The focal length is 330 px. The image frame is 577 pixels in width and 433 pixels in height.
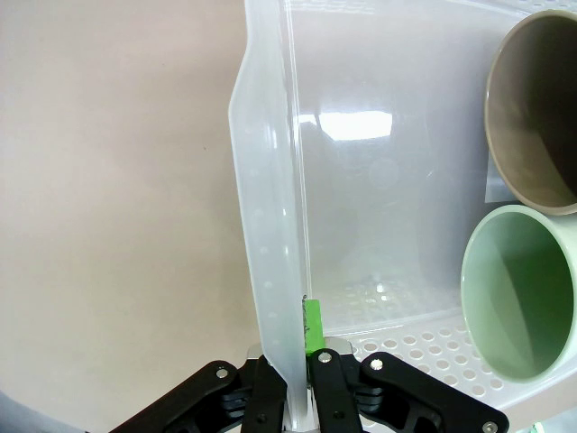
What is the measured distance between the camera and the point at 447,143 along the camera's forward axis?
6.69 inches

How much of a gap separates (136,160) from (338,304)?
15.3 cm

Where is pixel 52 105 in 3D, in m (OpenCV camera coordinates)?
(-0.154, -0.076, 0.164)

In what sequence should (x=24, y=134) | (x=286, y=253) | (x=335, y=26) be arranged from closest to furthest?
(x=286, y=253), (x=335, y=26), (x=24, y=134)

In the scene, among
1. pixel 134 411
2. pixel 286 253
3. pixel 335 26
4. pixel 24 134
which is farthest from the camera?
pixel 134 411

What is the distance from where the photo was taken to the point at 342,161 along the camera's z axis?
0.558ft

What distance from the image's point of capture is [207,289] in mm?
202

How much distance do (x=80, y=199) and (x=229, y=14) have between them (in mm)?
148

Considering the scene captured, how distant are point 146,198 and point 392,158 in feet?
0.474

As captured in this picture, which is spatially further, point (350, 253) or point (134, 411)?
point (134, 411)

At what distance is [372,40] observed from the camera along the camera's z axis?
0.149 metres

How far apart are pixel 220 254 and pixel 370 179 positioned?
0.098 m

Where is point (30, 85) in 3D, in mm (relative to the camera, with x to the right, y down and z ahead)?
(-177, -93, 159)

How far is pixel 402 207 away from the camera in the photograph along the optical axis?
0.182 m

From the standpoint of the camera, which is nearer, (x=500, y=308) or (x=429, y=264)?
(x=500, y=308)

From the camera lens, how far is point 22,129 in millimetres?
170

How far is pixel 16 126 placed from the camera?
16.9cm

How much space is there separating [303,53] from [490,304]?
0.176 meters

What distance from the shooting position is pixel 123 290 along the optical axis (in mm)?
207

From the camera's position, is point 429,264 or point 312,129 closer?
point 312,129

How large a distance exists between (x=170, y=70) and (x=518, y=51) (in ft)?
0.628

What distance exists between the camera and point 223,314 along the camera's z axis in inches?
8.20

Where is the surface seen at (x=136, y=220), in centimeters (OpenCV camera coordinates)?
(-9.4, 0.0, 18.9)
